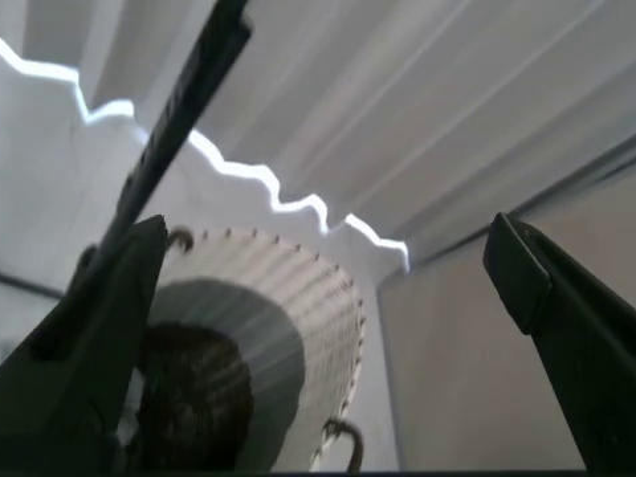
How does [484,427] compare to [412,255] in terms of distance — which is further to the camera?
[412,255]

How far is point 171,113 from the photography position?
15.30 inches

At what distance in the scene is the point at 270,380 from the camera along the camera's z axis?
786 millimetres

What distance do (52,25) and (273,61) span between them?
517mm

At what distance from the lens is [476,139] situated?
1.161 meters

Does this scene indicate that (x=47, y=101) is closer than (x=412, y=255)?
Yes

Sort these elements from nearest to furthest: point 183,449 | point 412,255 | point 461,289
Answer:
point 183,449, point 461,289, point 412,255

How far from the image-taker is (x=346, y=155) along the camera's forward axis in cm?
120.7

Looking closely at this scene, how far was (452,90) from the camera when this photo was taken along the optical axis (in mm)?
1028

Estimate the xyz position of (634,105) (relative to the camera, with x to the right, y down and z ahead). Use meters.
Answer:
(0.773, -0.327, 1.082)

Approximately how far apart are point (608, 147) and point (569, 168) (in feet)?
0.347

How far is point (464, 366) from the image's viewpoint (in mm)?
1106

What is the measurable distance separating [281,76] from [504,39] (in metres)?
0.496

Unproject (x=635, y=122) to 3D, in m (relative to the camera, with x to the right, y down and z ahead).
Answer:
(0.806, -0.296, 1.125)

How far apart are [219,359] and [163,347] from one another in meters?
0.113

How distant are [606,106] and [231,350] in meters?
1.064

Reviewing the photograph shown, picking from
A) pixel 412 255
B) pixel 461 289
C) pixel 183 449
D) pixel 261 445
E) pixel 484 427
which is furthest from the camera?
pixel 412 255

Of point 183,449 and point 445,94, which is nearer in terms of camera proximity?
point 183,449

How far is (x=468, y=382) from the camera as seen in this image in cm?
108.0

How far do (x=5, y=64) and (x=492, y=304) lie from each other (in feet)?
4.429

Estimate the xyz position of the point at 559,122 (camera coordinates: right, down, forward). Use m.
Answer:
(0.617, -0.297, 1.123)

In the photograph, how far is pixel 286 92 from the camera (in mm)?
1066

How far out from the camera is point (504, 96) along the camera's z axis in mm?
1041
